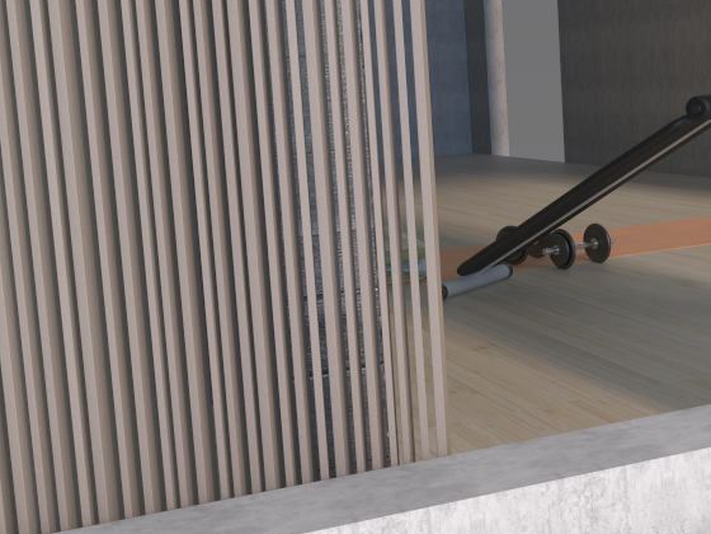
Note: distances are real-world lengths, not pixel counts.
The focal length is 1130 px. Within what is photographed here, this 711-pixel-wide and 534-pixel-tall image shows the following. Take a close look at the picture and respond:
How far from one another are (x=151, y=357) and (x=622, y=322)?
2.38 m

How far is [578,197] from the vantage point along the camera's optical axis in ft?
13.0

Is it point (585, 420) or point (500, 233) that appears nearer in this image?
point (585, 420)

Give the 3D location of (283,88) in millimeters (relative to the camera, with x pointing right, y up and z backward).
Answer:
(-111, 276, -1735)

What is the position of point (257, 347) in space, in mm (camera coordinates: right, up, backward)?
(-152, -124, -1760)

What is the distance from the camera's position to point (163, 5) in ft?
5.36

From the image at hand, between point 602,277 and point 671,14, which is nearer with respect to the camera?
point 602,277

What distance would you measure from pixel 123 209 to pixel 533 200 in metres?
5.78

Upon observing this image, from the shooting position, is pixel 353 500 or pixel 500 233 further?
pixel 500 233

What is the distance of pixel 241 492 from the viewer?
1.79 metres

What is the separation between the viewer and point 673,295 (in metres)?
4.15

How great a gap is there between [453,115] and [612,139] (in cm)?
268

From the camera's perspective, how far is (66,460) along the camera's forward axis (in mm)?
1698

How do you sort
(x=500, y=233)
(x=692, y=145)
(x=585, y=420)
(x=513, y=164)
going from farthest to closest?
(x=513, y=164), (x=692, y=145), (x=500, y=233), (x=585, y=420)

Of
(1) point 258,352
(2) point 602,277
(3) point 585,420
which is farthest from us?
(2) point 602,277

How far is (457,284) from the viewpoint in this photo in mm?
4383

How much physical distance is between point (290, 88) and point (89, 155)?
650 mm

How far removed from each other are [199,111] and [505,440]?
1.34 meters

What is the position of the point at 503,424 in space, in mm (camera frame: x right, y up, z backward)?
(371, -391, -2834)

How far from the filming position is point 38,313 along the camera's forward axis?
1644mm

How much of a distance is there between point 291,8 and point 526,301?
268 centimetres

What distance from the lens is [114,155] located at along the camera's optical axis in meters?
1.65

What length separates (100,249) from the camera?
1659 millimetres
